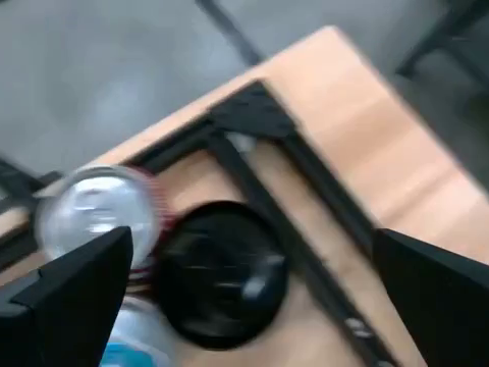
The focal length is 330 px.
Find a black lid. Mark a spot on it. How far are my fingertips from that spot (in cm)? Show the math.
Where the fingertips would meet: pixel (262, 240), depth ≈ 10.9 cm
Black lid: pixel (220, 274), depth ≈ 12.2 cm
Forward = object depth - fingertip depth = 12.2 - 10.9 = 1.3 cm
Right of the fingertips ≈ -1.4 cm
Down from the fingertips ≈ 1.5 cm
Distance = √(forward² + right² + down²) = √(1.3² + (-1.4)² + 1.5²) = 2.4 cm
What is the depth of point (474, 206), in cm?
29.4
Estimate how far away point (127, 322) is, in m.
0.135
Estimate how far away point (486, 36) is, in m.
1.134
